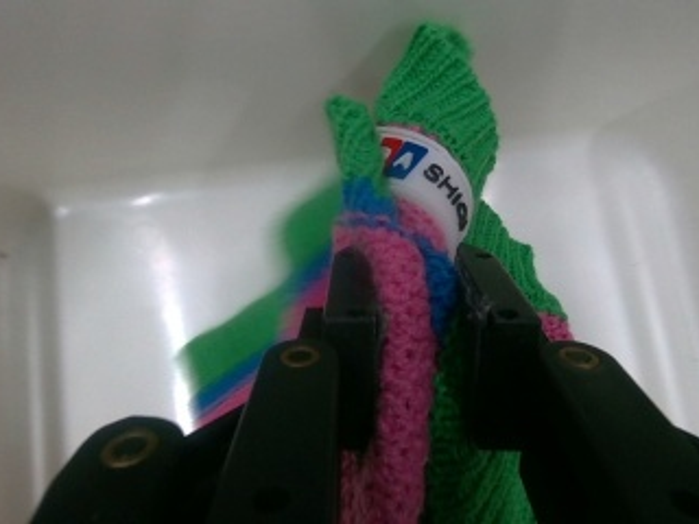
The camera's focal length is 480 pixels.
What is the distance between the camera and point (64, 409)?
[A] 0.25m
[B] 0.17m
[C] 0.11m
B
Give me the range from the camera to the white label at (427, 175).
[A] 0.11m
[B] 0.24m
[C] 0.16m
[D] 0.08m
A
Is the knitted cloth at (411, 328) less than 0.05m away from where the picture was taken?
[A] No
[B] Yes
A
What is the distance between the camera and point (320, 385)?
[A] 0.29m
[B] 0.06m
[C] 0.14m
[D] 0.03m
B
